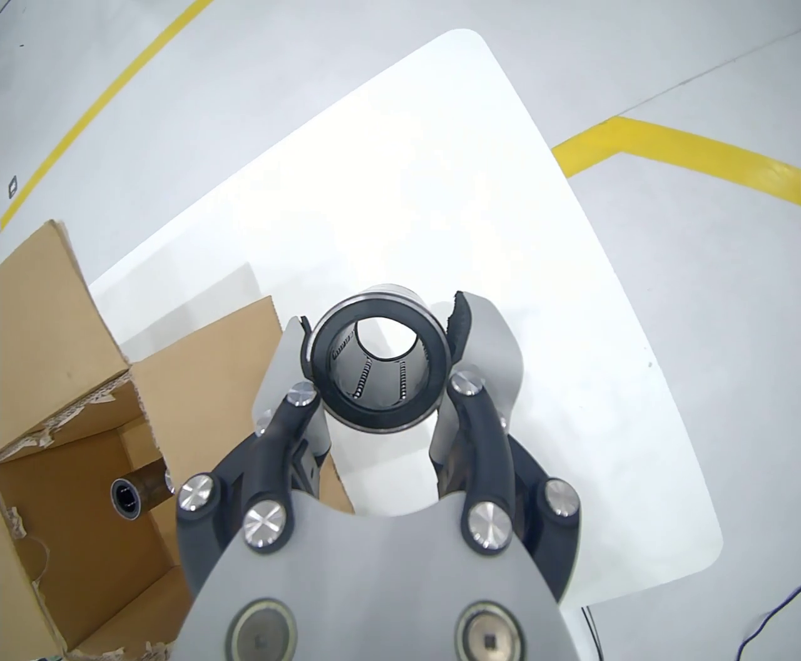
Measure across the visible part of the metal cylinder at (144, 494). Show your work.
True span ≈ 4.8 cm
Endpoints: (133, 471), (151, 509)
Apparent span = √((151 − 133)² + (509 − 471)²) = 42 px
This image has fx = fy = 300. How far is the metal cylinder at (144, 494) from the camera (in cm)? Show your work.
Depth = focal length × true span ÷ apparent span = 300 × 4.8 ÷ 42 = 34.3 cm
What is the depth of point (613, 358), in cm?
26.2
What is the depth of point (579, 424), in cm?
27.2
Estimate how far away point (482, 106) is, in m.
0.285
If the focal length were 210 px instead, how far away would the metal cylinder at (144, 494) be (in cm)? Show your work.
Depth = focal length × true span ÷ apparent span = 210 × 4.8 ÷ 42 = 24.0 cm
